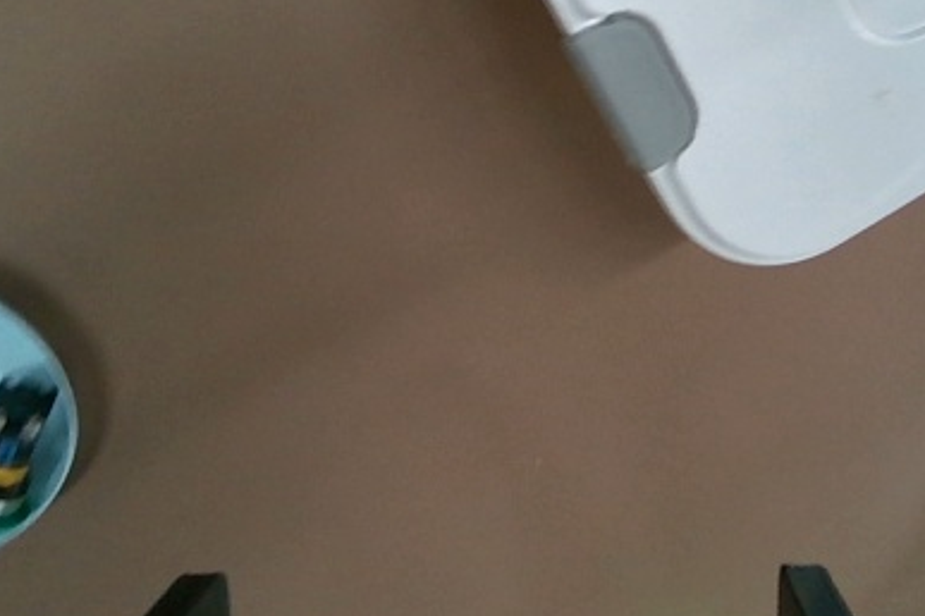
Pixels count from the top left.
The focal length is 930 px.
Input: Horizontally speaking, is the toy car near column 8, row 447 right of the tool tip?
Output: nope
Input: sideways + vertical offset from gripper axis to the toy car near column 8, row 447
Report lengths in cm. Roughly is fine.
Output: left 29 cm and down 8 cm
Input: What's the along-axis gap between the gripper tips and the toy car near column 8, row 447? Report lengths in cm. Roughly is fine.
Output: 31 cm
